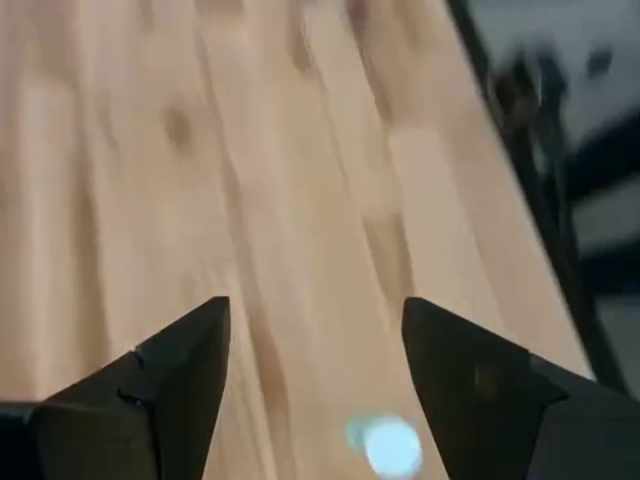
Input: what is distance between the white cap at <391, 444> and pixel <394, 111>
Use cm. A rough figure will do. Leave out the unit.
Output: 26
Input: Need depth of pixel <88, 120> from the camera. Use cm. A rough figure will do. Leave out the unit.
Output: 31
Input: Determine whether pixel <394, 111> is positioned farther from the camera than the white cap at <391, 444>.
Output: Yes.
Input: From the camera, how far is pixel <230, 82> (cm)? A rough figure will do. Leave out the unit.
Output: 35
Input: Can you tell how much farther the camera is from pixel <455, 202> than from pixel <280, 324> (cm)? A rough figure will do. Leave out the unit.
Output: 6
Input: Is pixel <271, 23> nearer the camera than pixel <92, 176> is?
Output: No.
